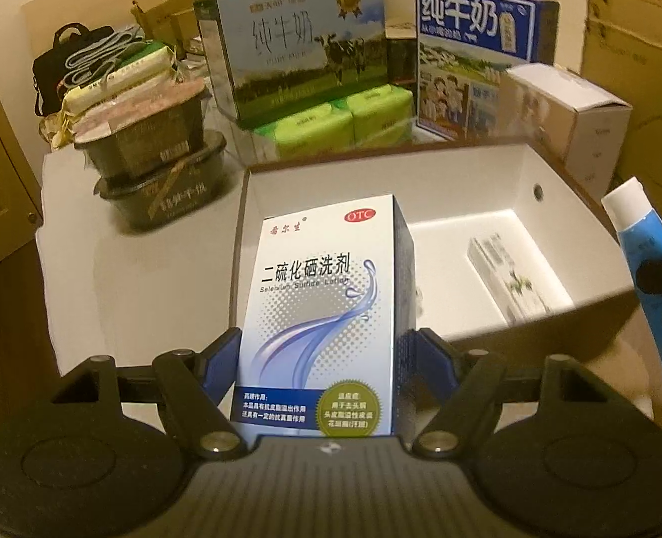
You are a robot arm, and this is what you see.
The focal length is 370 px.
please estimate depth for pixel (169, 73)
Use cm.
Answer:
88.0 centimeters
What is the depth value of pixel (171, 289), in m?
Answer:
0.426 meters
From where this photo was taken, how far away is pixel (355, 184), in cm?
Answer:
41.3 centimeters
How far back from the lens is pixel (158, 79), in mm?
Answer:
865 millimeters
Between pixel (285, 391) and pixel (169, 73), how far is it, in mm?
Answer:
1056 millimeters
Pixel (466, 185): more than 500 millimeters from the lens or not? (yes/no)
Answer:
No
